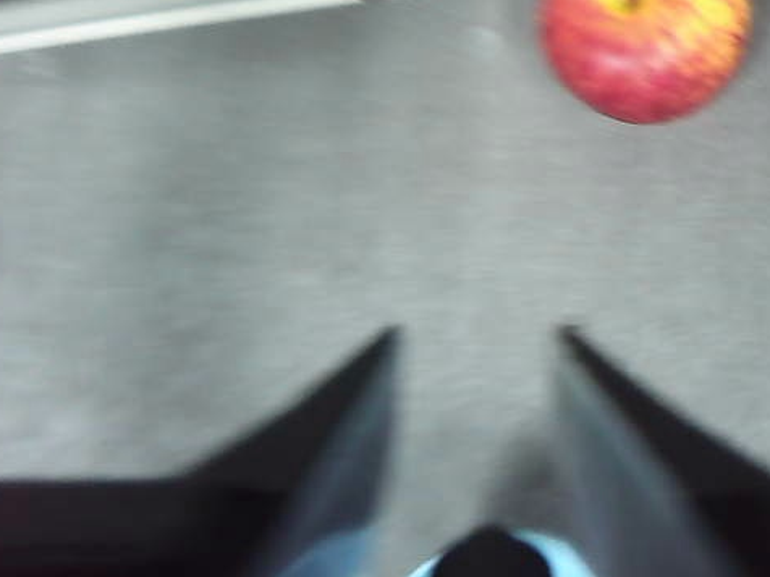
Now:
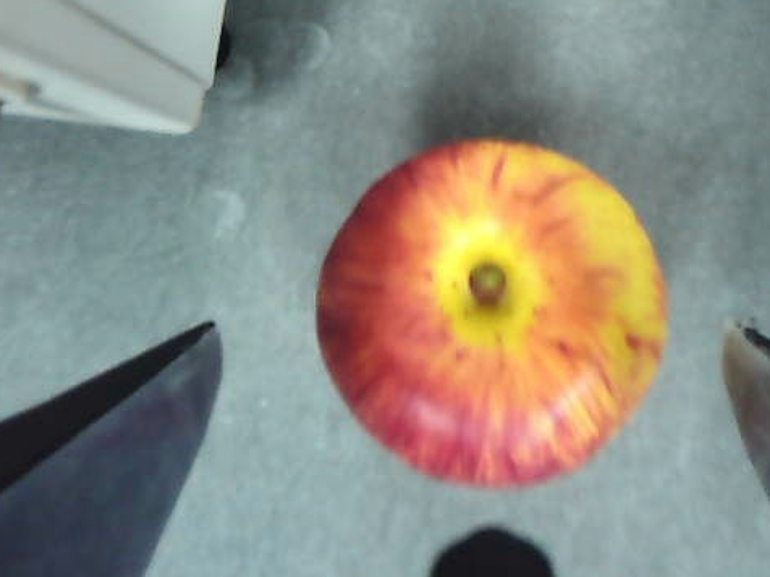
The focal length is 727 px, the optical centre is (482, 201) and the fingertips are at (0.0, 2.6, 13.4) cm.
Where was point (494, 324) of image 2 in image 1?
[635, 11]
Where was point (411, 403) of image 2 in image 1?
[592, 53]
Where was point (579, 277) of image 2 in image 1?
out of view
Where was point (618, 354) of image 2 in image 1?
out of view
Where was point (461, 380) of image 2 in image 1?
[617, 34]
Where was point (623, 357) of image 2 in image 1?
[706, 1]
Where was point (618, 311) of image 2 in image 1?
out of view
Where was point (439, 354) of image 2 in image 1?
[604, 25]
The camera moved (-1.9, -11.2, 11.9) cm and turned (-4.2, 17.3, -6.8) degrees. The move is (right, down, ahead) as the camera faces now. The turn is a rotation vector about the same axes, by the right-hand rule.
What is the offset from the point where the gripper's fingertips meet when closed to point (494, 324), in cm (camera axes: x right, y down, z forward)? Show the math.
Same point in image 1: (635, 11)
Lens distortion: small
With the camera's turn undone = (635, 11) rotated by (4.2, -17.3, 6.8) degrees = (439, -36)
Parallax in y = -36 - 324 = -360 px
Pixels from centre = -36 - 201 = -237 px
Depth = (focal length * move down - pixels from centre * move ahead) / parallax = (727 * (-11.2) - (-237) * 11.9) / (-360) = (-8142.4 - (-2820.3)) / (-360) = -5322.1 / (-360) = 14.8 cm
Right of the camera = (x - centre x) * depth / focal length = (494 - 482) * 14.8 / 727 = 0.2 cm
Down from the camera = (y - centre y) * depth / focal length = (324 - 201) * 14.8 / 727 = 2.5 cm
From the fingertips = (right, down, depth) - fingertips = (0.2, 2.5, 14.8) - (0.0, 2.6, 13.4) = (0.2, -0.1, 1.4) cm
Would the fingertips close on that exact spot? maybe
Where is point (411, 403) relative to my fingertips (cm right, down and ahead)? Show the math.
Same point in image 1: (592, 53)
Lens distortion: small
With the camera's turn undone = (592, 53) rotated by (4.2, -17.3, 6.8) degrees = (392, -2)
Parallax in y = -2 - 403 = -405 px
Pixels from centre = -2 - 201 = -203 px
Depth = (focal length * move down - pixels from centre * move ahead) / parallax = (727 * (-11.2) - (-203) * 11.9) / (-405) = (-8142.4 - (-2415.7)) / (-405) = -5726.7 / (-405) = 14.1 cm
Right of the camera = (x - centre x) * depth / focal length = (411 - 482) * 14.1 / 727 = -1.4 cm
Down from the camera = (y - centre y) * depth / focal length = (403 - 201) * 14.1 / 727 = 3.9 cm
From the fingertips = (right, down, depth) - fingertips = (-1.4, 3.9, 14.1) - (0.0, 2.6, 13.4) = (-1.4, 1.3, 0.7) cm
Would the fingertips close on that exact spot? maybe
